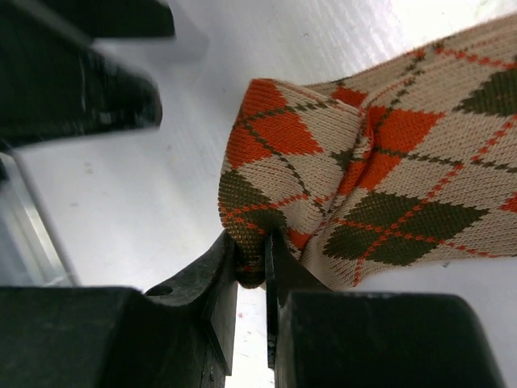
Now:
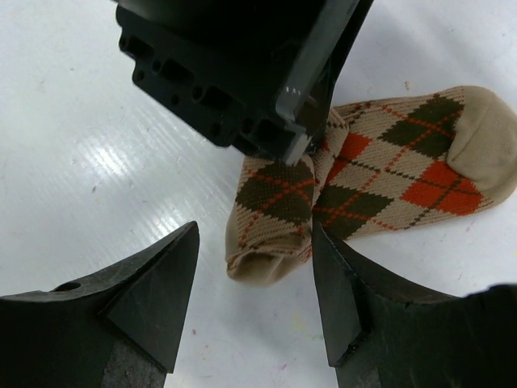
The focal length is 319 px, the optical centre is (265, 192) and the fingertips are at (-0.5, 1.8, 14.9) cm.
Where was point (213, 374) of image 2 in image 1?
[251, 355]
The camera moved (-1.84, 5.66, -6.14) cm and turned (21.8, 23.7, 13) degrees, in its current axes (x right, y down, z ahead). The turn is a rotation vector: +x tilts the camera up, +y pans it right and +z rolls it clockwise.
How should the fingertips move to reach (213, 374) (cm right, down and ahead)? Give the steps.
In image 1: (251, 355)
Lens distortion: small
Corrected for the turn = (251, 355) rotated by (-21.8, -23.7, -13) degrees = (151, 608)
Shift in y = 608 − 374 = 234 px
Pixels from centre = 608 − 192 = 416 px
Depth = (focal length × move down − pixels from centre × move ahead) / shift = (319 × 5.66 − 416 × (-6.14)) / 234 = (1805.54 − (-2554.24)) / 234 = 4359.78 / 234 = 18.6 cm
Right of the camera ≈ -3.0 cm
Down from the camera ≈ 10.8 cm
From the fingertips = (right, down, depth) − fingertips = (-3.0, 10.8, 18.6) − (-0.5, 1.8, 14.9) = (-2.5, 9.0, 3.7) cm
If I closed now, would that point be between the fingertips? no
